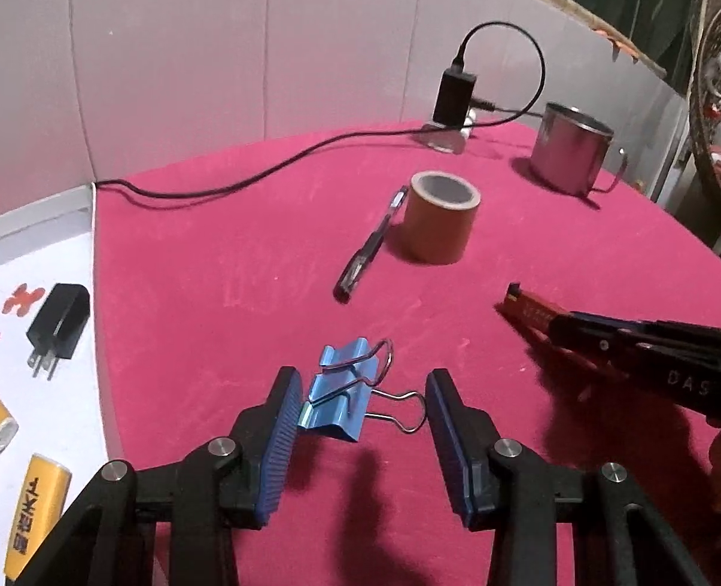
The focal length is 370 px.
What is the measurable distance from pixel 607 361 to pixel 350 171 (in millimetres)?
274

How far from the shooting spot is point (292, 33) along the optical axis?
1.026 ft

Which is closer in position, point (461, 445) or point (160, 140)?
point (461, 445)

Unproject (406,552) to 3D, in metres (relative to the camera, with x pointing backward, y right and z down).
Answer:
(-0.122, 0.019, 0.105)

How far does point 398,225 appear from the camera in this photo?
0.921 feet

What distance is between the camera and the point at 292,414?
102 mm

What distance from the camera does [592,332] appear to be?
161 millimetres

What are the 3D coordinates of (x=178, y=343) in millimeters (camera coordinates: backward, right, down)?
(-183, -99, 28)

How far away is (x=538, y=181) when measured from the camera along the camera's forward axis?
0.38 meters

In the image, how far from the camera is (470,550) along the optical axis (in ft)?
0.40

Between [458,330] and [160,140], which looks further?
[160,140]

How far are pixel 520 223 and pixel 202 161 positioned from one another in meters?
0.32

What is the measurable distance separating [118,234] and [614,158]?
55.25 inches

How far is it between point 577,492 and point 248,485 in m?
0.07

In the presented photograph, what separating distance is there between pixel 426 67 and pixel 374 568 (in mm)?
524

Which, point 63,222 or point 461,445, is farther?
point 63,222

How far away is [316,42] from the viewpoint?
13.10 inches

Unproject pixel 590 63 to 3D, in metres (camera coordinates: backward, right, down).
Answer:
(-0.613, 0.539, -0.535)

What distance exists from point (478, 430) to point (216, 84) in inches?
14.75

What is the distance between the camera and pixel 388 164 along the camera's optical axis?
361 millimetres

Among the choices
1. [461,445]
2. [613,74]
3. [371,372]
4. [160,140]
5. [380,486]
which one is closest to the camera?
[461,445]

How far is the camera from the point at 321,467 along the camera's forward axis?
14.7 cm

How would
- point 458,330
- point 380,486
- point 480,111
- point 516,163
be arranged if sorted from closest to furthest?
point 380,486, point 458,330, point 516,163, point 480,111
